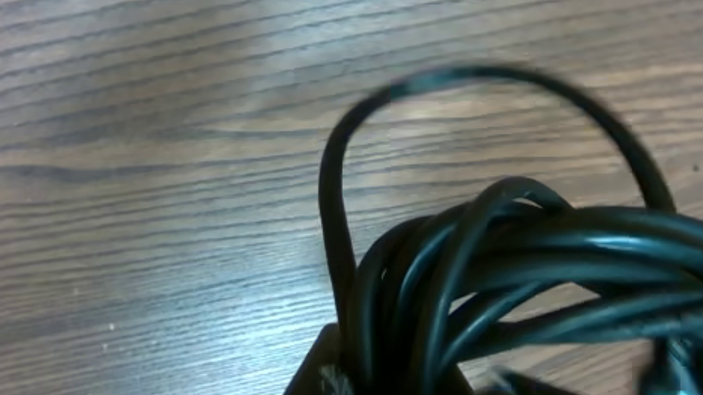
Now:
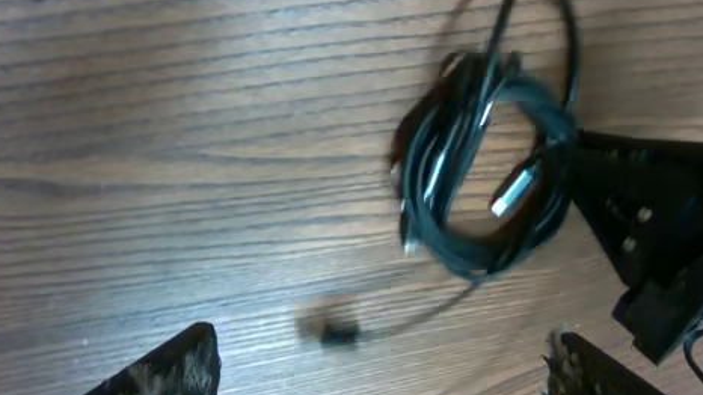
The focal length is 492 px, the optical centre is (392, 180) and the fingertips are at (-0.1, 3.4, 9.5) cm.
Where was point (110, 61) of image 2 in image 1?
[107, 39]
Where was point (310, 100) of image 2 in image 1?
[314, 67]
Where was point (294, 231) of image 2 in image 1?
[312, 207]
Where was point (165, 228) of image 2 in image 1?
[178, 209]
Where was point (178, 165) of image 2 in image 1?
[186, 143]
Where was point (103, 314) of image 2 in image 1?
[127, 298]
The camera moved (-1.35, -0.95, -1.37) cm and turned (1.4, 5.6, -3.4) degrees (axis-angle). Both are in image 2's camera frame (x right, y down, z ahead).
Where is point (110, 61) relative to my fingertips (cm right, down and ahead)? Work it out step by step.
Same point in image 1: (107, 39)
Lens distortion: small
Without the rotation = (107, 39) rotated by (-1.4, -5.6, 3.4) degrees = (50, 24)
Disparity in x = 50 - 110 = -60 px
Pixels from centre = 50 - 392 = -342 px
Depth = (focal length · move right - pixels from centre · move ahead) / disparity = (492 · (-1.35) - (-342) · (-1.37)) / (-60) = (-664.2 - 468.54) / (-60) = -1132.74 / (-60) = 18.9 cm
Right of the camera = (x - centre x) · depth / focal length = (110 - 392) · 18.9 / 492 = -10.8 cm
Down from the camera = (y - centre y) · depth / focal length = (61 - 180) · 18.9 / 492 = -4.6 cm
From the fingertips = (right, down, depth) - fingertips = (-10.8, -4.6, 18.9) - (-0.1, 3.4, 9.5) = (-10.7, -8.0, 9.4) cm
Between the fingers? no
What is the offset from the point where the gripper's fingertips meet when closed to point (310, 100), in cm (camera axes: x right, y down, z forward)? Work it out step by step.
Same point in image 1: (314, 67)
Lens distortion: small
Without the rotation = (314, 67) rotated by (-1.4, -5.6, 3.4) degrees = (271, 72)
Disparity in x = 271 - 310 = -39 px
Pixels from centre = 271 - 392 = -121 px
Depth = (focal length · move right - pixels from centre · move ahead) / disparity = (492 · (-1.35) - (-121) · (-1.37)) / (-39) = (-664.2 - 165.77) / (-39) = -829.97 / (-39) = 21.3 cm
Right of the camera = (x - centre x) · depth / focal length = (310 - 392) · 21.3 / 492 = -3.6 cm
Down from the camera = (y - centre y) · depth / focal length = (100 - 180) · 21.3 / 492 = -3.5 cm
From the fingertips = (right, down, depth) - fingertips = (-3.6, -3.5, 21.3) - (-0.1, 3.4, 9.5) = (-3.5, -6.9, 11.8) cm
Between the fingers? no
